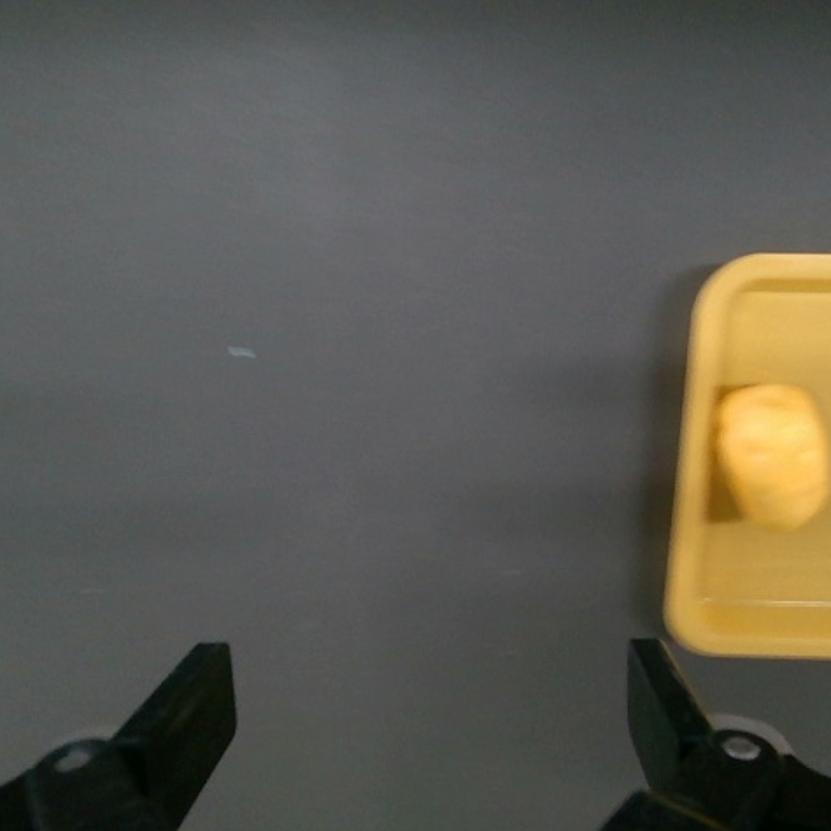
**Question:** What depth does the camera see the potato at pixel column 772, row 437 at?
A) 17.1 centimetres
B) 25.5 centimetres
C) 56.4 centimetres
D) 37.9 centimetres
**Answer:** D

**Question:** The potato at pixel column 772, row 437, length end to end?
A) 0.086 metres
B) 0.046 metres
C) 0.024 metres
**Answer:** A

